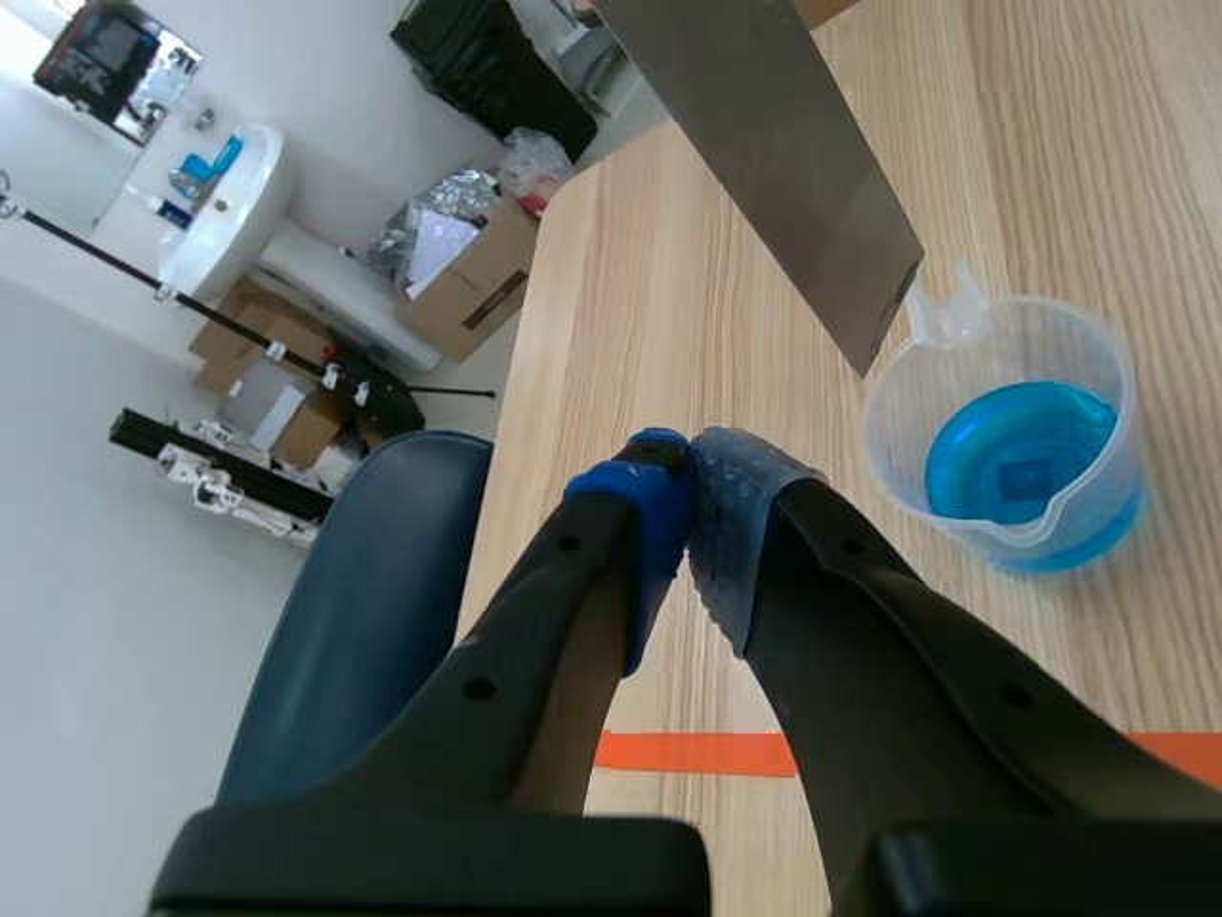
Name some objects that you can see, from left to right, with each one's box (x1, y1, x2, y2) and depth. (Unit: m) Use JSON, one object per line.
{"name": "black tripod", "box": [0, 170, 496, 436], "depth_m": 2.004}
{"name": "wall mirror", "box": [32, 0, 202, 147], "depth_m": 1.961}
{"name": "white pedestal sink", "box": [158, 126, 441, 371], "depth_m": 1.902}
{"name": "cardboard box", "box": [189, 277, 327, 361], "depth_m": 2.299}
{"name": "cardboard box", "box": [195, 304, 332, 399], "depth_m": 2.254}
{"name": "dark blue chair", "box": [218, 432, 491, 806], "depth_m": 0.591}
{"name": "cardboard box", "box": [271, 392, 353, 470], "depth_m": 2.123}
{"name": "clear plastic bag", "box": [367, 164, 500, 290], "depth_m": 2.154}
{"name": "black trash bin", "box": [391, 0, 598, 160], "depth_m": 2.102}
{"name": "cardboard box", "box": [397, 199, 538, 361], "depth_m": 2.142}
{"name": "clear plastic bag", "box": [496, 128, 575, 216], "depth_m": 2.091}
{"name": "flat metal blade", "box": [596, 0, 924, 374], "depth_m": 0.169}
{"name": "clear plastic measuring cup", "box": [863, 266, 1142, 571], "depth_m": 0.324}

